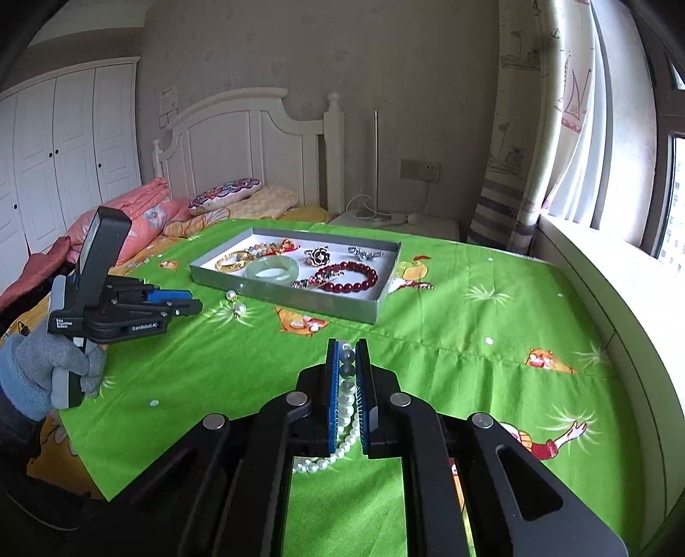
How far is the spot at pixel (x=512, y=222) from me, looking through this camera? No need to be exact. 68 centimeters
Does the spot at pixel (x=204, y=143) appear closer to the camera than the spot at pixel (x=416, y=192) in this picture? No
Estimate the distance that separates the spot at pixel (x=190, y=276) and the spot at pixel (x=310, y=147). No need to be exact. 97 centimeters
the spot at pixel (x=310, y=147) further from lens than the spot at pixel (x=510, y=374) Yes
Check whether the distance from the camera to the spot at pixel (x=190, y=276) is below 50 centimeters. Yes
Estimate how far from the lens the spot at pixel (x=468, y=376) is. No need to be exact. 21 centimeters
If you stretched a string from the spot at pixel (x=510, y=374) straight to the spot at pixel (x=468, y=376), how long would it be? No need to be exact. 5 centimeters
Judging from the image, how far is the spot at pixel (x=204, y=143) from the spot at pixel (x=512, y=222)? No need to be exact. 165 centimeters
